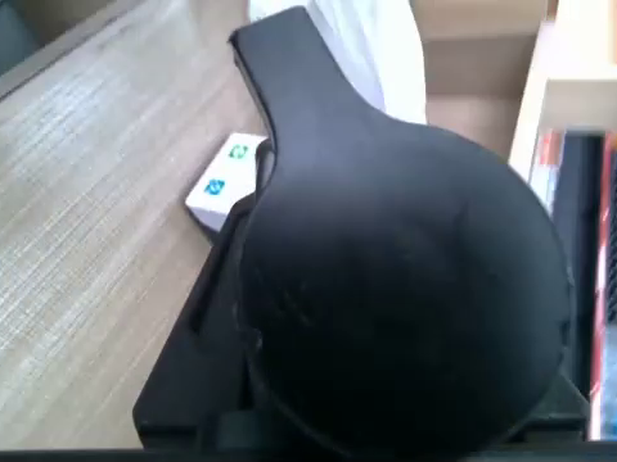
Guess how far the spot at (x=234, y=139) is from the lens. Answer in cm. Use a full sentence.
Seen from the camera, the spot at (x=234, y=139) lies at a depth of 39.0 cm.
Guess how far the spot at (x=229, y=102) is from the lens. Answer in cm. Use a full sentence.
Seen from the camera, the spot at (x=229, y=102) lies at a depth of 40.0 cm.
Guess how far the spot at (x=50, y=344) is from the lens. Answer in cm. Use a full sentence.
Seen from the camera, the spot at (x=50, y=344) lies at a depth of 27.5 cm.
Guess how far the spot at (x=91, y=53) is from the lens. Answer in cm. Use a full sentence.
Seen from the camera, the spot at (x=91, y=53) lies at a depth of 27.2 cm.
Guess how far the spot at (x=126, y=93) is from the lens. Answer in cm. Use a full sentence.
Seen from the camera, the spot at (x=126, y=93) lies at a depth of 29.9 cm.
